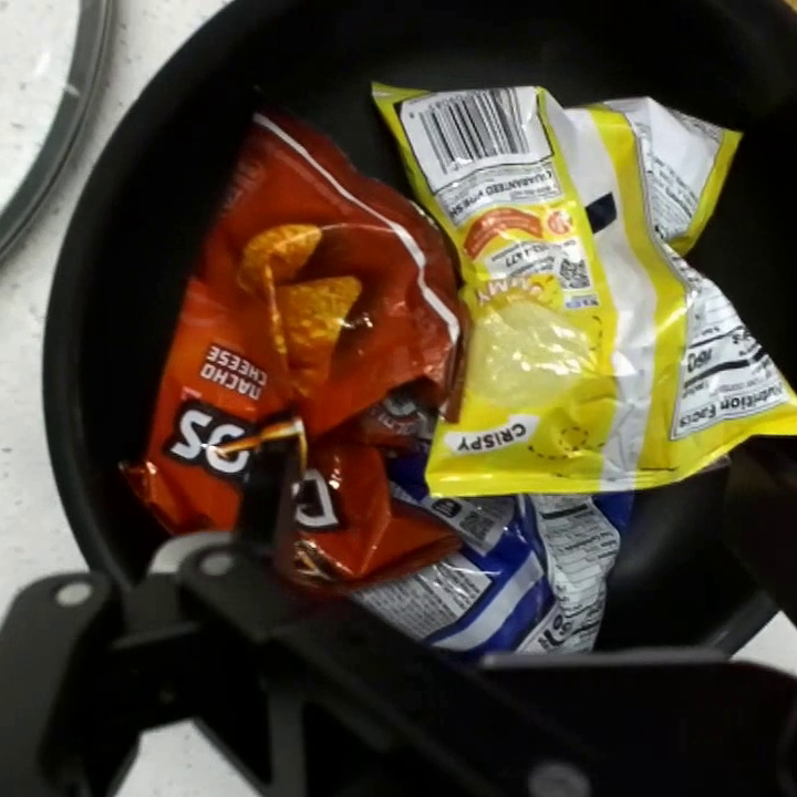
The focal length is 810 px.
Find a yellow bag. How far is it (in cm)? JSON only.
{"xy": [623, 380], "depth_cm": 21.6}
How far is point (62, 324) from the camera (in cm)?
22.3
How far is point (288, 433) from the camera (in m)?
0.239
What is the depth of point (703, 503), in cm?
32.8
